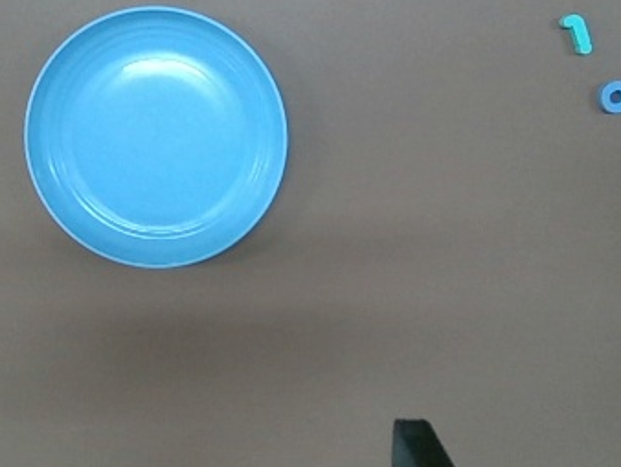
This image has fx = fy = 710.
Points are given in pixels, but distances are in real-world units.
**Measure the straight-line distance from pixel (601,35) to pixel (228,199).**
Roughly 31.6 centimeters

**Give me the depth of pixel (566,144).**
Roughly 58.4 centimeters

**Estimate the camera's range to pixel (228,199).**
Roughly 55.1 centimeters

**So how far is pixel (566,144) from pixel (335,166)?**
Roughly 18.4 centimeters

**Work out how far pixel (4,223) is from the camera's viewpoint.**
Roughly 54.6 centimeters

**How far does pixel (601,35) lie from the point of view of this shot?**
Roughly 56.7 centimeters

